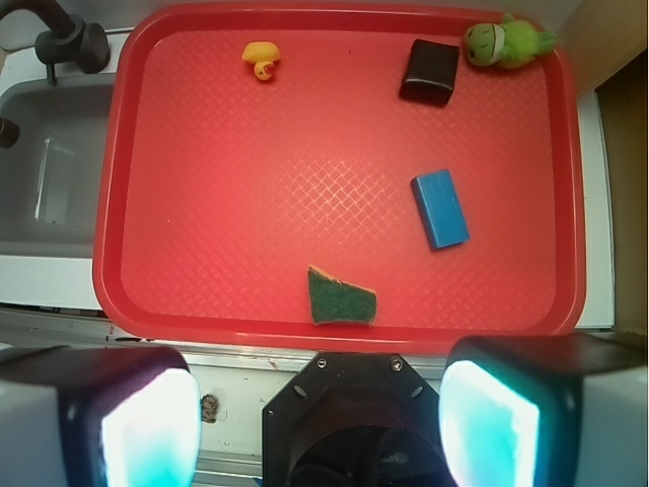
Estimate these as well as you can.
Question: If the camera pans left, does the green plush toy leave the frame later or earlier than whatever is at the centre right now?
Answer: earlier

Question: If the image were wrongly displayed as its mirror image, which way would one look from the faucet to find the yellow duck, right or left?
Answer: left

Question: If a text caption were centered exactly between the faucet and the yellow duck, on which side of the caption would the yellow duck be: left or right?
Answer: right

